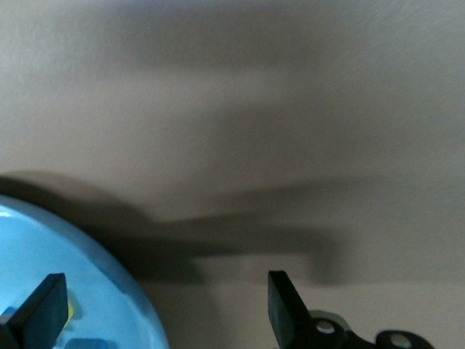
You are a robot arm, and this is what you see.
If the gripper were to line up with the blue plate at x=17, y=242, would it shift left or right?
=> Left
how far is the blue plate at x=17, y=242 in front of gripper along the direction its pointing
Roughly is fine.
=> 3 centimetres
